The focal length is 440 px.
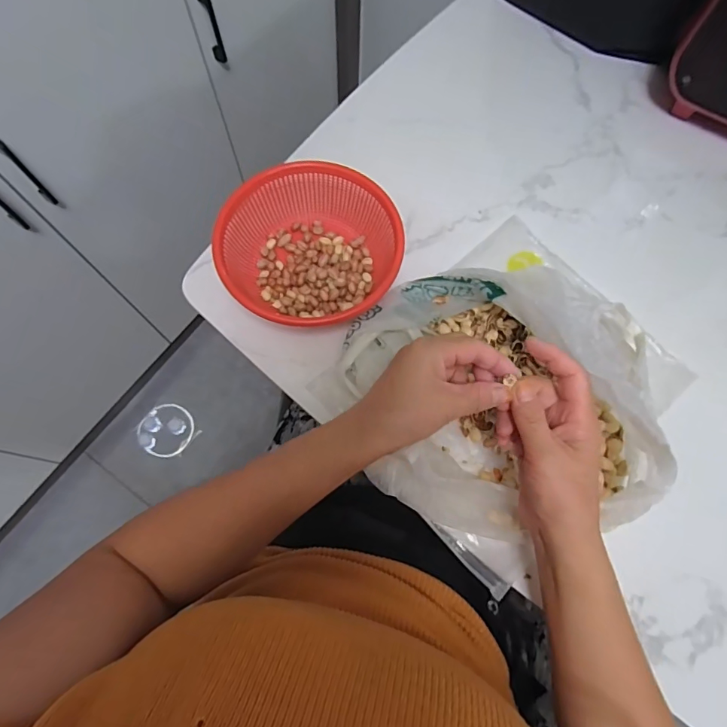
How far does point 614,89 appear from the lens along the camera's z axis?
57.5 centimetres

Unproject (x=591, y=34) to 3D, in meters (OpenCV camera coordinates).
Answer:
(0.303, -0.437, 0.582)

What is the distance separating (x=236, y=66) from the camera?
32.26 inches

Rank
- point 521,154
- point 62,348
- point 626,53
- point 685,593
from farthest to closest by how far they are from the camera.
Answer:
point 62,348
point 626,53
point 521,154
point 685,593

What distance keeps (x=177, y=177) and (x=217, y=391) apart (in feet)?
2.102

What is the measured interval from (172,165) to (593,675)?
0.955 metres

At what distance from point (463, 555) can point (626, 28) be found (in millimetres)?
650

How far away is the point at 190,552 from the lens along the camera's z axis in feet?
0.947

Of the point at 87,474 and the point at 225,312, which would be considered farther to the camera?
the point at 87,474

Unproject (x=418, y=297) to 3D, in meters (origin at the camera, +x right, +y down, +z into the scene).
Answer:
(0.054, -0.064, 0.425)

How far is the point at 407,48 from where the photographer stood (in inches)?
23.39

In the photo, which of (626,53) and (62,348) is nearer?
(626,53)

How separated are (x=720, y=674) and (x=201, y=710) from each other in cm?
47.9

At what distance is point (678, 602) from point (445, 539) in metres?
0.200

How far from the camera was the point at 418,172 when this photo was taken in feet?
1.739

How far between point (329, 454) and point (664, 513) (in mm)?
459

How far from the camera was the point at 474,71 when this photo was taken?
0.589m

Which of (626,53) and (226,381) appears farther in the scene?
(226,381)

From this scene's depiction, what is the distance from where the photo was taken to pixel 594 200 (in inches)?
20.19

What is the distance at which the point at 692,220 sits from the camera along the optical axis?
20.17 inches

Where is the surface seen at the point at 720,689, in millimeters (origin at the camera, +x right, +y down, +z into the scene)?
(330, 301, 404)

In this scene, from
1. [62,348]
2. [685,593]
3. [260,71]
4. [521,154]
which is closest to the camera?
[685,593]

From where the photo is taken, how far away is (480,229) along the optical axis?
49.1 centimetres
